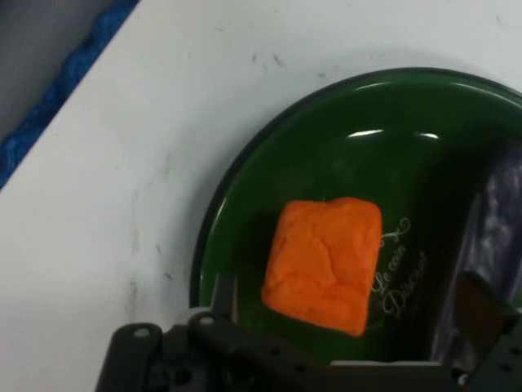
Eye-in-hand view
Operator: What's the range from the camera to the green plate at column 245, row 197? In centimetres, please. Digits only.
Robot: 25.8
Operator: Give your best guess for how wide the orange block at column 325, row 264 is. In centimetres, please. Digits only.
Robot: 4.7
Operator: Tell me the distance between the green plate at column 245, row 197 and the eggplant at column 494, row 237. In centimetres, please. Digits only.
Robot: 12.2
